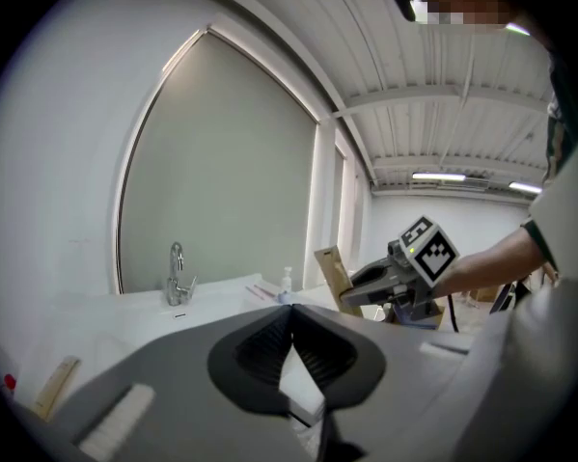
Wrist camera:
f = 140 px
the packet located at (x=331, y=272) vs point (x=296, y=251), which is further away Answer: point (x=296, y=251)
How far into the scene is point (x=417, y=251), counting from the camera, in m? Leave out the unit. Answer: 0.15
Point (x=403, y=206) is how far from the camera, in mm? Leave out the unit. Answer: 3493
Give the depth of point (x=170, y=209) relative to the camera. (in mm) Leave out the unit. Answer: 579
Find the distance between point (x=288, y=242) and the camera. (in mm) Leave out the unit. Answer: 1313
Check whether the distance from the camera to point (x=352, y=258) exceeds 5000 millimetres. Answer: no
